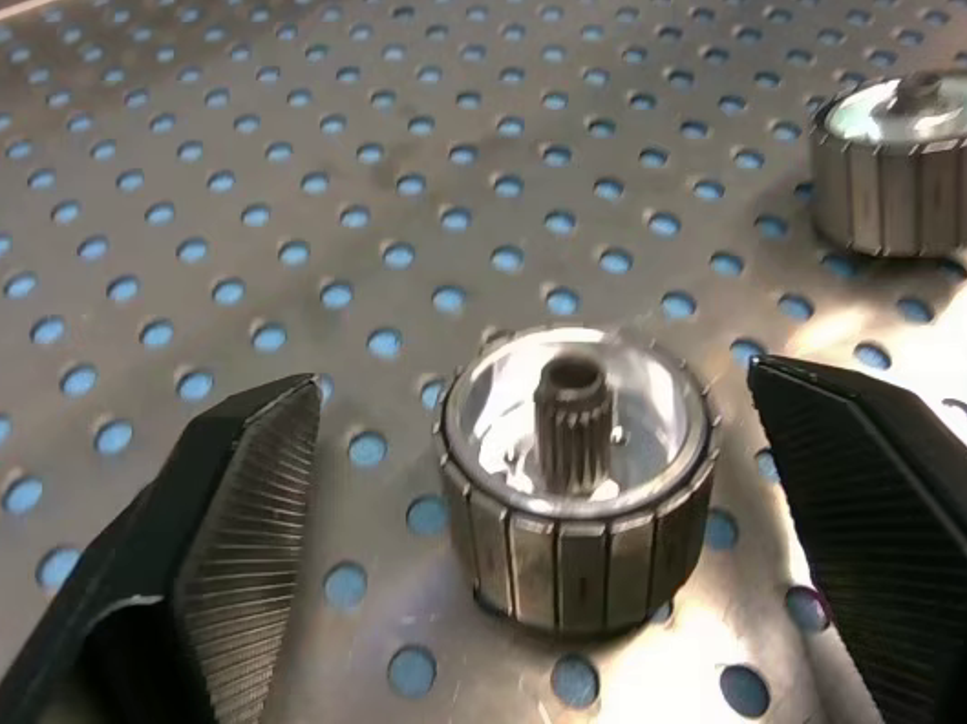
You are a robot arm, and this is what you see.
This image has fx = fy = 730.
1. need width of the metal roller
About 1.3 inches
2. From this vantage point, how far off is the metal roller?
About 3.5 inches
